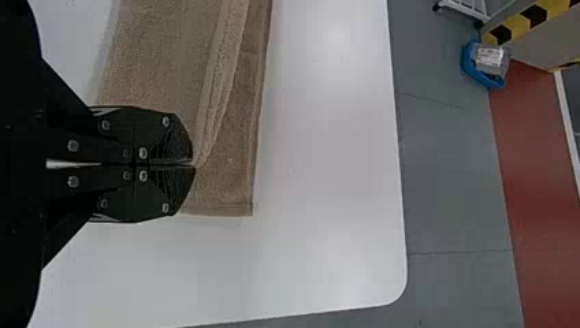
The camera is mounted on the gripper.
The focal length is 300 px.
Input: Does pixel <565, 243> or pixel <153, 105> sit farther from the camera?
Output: pixel <565, 243>
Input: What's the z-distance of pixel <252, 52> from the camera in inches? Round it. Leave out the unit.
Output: 14
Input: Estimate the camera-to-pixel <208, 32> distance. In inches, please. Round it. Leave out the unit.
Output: 13
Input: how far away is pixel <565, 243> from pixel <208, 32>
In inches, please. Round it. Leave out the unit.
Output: 100
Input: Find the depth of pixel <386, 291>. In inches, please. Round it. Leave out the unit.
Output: 14
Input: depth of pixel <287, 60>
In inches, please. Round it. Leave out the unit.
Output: 15
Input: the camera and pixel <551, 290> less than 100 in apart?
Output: yes
